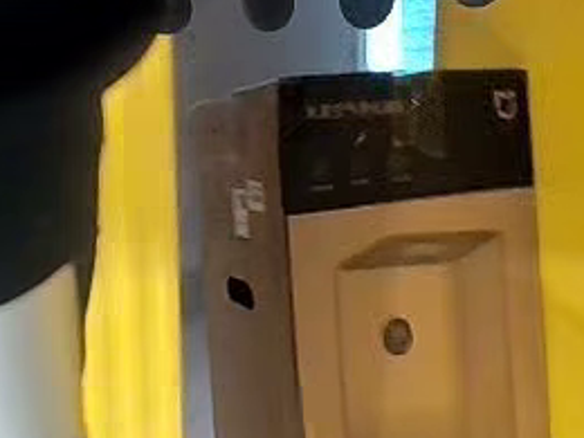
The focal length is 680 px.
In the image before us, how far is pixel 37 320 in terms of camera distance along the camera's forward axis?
3.65 inches

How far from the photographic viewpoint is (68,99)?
0.229ft

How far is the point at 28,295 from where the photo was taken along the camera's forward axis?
0.09 metres

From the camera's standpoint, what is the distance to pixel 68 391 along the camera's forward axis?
0.354 ft
